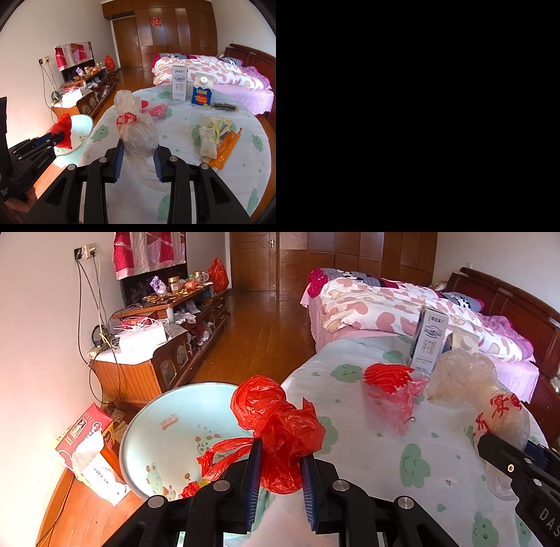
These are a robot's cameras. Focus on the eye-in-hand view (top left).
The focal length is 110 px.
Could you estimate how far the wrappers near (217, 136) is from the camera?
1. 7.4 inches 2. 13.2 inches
1
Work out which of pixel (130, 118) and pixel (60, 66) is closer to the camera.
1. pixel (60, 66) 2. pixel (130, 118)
2
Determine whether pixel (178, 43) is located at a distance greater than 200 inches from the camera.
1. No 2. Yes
1
